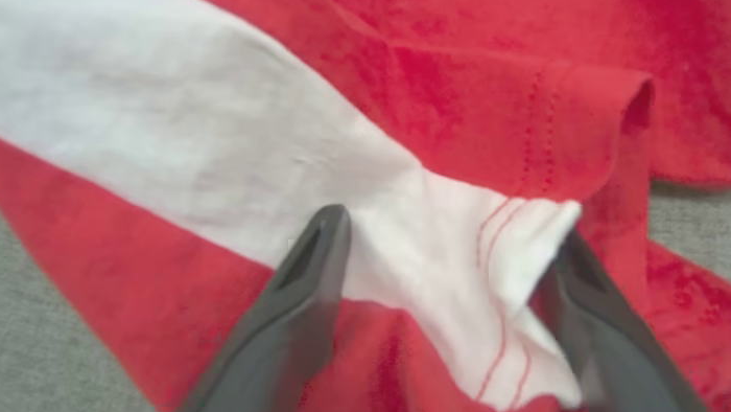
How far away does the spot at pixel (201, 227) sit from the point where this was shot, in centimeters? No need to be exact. 10 cm.
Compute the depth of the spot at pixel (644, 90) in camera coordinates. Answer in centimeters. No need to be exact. 9 cm.
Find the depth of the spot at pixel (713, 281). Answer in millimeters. 84 mm.
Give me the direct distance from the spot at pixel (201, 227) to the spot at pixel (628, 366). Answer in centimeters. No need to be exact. 8 cm.
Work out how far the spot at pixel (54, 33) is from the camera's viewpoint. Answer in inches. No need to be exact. 4 in.
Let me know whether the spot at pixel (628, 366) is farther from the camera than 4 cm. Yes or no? Yes.
